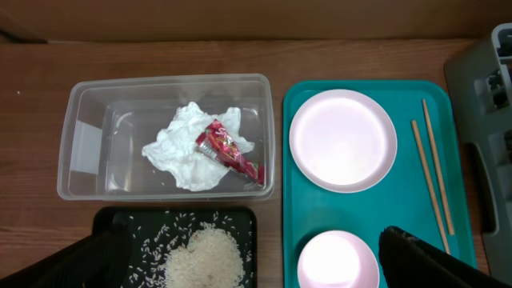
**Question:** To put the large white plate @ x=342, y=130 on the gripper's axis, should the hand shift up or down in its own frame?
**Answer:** down

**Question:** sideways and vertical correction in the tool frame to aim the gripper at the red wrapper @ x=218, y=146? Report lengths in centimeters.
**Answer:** 6.4 centimeters to the left, then 12.0 centimeters down

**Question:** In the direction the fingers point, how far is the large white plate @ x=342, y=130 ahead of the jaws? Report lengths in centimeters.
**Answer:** 36.9 centimeters

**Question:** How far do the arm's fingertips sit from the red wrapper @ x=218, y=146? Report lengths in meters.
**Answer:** 0.340 meters

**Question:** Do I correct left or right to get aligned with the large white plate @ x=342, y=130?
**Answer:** right

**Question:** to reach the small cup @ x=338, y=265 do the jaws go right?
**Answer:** yes

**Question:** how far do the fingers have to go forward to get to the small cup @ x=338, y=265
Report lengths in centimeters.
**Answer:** 22.0 centimeters

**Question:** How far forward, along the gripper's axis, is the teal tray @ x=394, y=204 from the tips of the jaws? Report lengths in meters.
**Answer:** 0.286 meters

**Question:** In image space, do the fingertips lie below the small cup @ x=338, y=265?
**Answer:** no

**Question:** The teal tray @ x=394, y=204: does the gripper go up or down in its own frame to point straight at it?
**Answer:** down

